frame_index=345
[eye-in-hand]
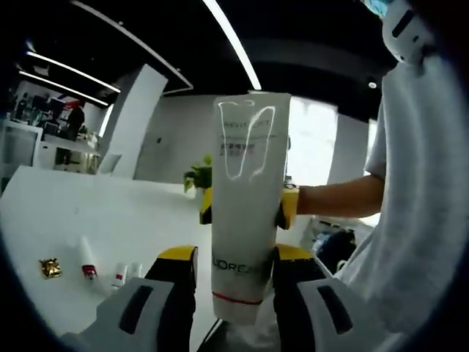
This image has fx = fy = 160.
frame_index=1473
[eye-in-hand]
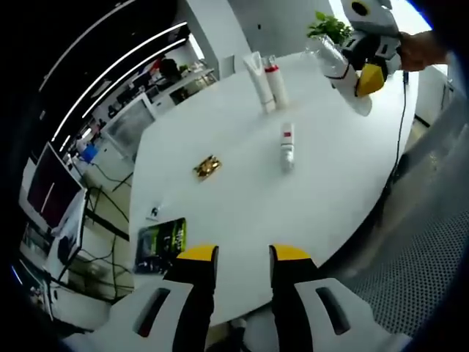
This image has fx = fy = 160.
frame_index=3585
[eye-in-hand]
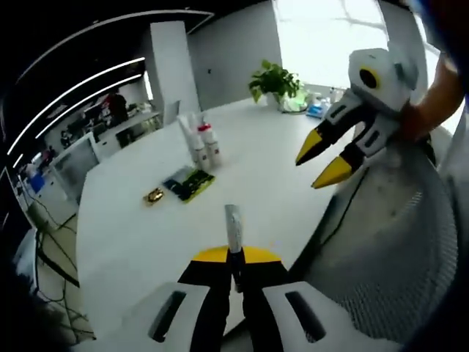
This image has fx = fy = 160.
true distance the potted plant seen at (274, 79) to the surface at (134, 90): 565.9 centimetres
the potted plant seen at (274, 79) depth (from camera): 92.6 centimetres
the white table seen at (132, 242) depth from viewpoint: 28.0 centimetres
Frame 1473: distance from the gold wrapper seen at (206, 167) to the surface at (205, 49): 298.6 centimetres
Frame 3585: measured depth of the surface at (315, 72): 173.2 centimetres
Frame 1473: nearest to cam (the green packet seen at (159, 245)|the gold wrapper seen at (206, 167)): The green packet
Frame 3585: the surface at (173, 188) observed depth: 41.8 centimetres
